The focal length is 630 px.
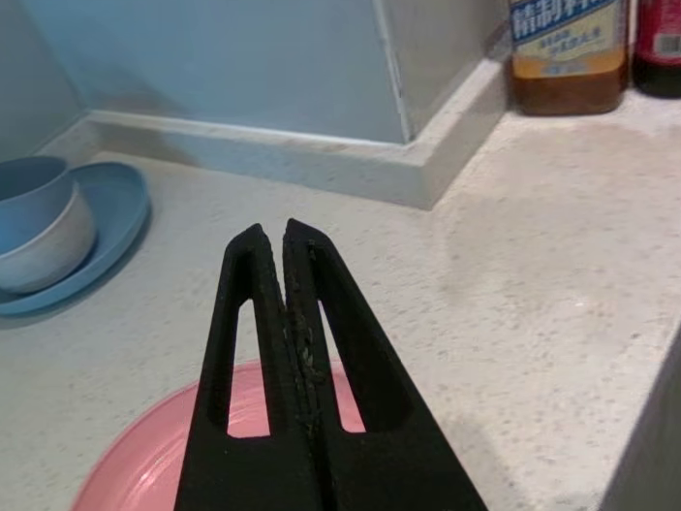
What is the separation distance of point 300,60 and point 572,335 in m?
0.258

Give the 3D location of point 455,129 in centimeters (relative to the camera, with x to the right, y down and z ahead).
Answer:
(7.9, -8.9, 46.8)

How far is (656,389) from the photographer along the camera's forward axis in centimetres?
33.2

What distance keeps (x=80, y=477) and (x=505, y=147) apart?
379 millimetres

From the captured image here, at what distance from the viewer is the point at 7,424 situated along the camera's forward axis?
40.9 cm

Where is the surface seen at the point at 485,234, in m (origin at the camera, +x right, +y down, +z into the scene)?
(0.094, -0.014, 0.436)

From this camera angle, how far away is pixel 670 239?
0.393 metres

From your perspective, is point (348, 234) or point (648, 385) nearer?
point (648, 385)

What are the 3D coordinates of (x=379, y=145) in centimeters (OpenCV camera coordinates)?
(2.6, -7.9, 46.9)

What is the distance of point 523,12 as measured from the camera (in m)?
0.463

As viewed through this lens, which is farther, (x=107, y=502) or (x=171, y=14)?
(x=171, y=14)

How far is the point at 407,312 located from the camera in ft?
1.318

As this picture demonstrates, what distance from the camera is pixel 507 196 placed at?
0.459 meters

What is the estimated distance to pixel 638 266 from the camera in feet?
1.259

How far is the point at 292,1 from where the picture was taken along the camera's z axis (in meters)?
0.421

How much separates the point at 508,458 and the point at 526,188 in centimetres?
20.9

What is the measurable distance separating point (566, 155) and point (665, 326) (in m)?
0.164

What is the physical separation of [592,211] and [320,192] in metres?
0.202

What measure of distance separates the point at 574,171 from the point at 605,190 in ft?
0.098

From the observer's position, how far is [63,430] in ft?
1.289
